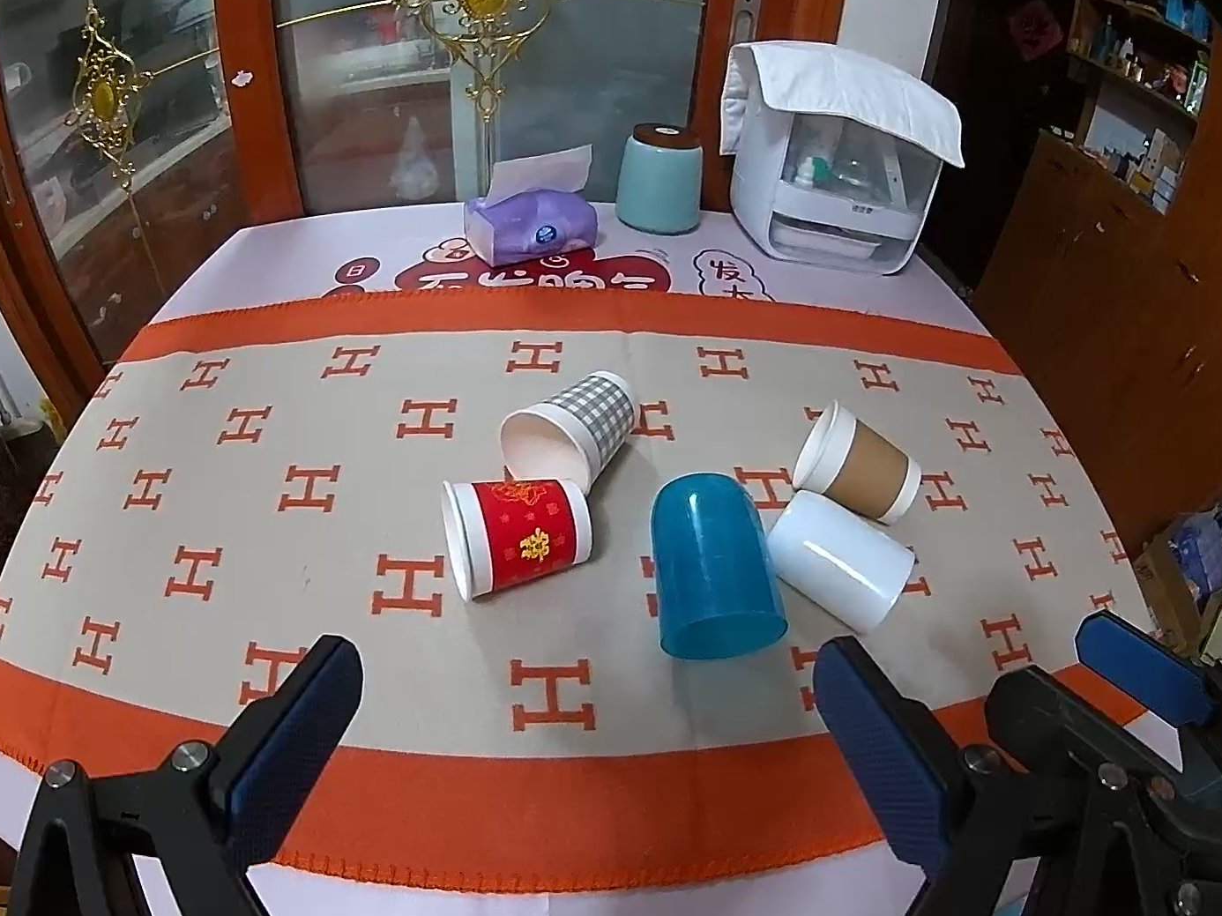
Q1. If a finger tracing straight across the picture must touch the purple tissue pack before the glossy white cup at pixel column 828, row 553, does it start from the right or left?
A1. left

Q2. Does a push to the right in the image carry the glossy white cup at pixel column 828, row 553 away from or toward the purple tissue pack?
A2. away from

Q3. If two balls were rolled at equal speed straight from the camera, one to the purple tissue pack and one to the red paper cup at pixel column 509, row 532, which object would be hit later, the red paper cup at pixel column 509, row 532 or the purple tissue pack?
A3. the purple tissue pack

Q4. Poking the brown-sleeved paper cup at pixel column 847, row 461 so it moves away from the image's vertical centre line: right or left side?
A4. left

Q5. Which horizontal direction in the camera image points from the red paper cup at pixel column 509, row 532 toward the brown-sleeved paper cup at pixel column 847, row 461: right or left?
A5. right

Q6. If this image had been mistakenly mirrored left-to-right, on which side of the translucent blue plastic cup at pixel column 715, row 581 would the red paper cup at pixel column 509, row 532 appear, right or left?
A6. right

